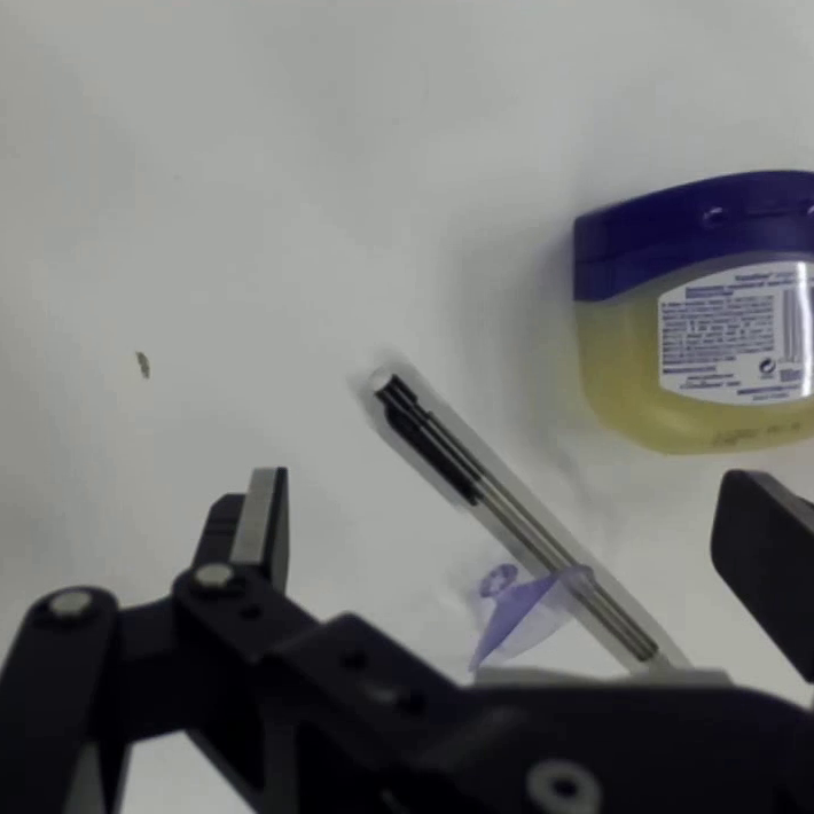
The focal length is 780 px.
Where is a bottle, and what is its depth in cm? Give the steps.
Location: (719, 261)
Edges: (719, 178), (719, 451)
Size in the image = 451 - 178 = 273 px
True size ~ 6.7 cm
Distance from the camera = focal length * true size / size in the image = 780 * 6.7 / 273 = 19.1 cm
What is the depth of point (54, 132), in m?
0.208
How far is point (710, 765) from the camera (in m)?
0.077
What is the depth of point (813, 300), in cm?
19.0
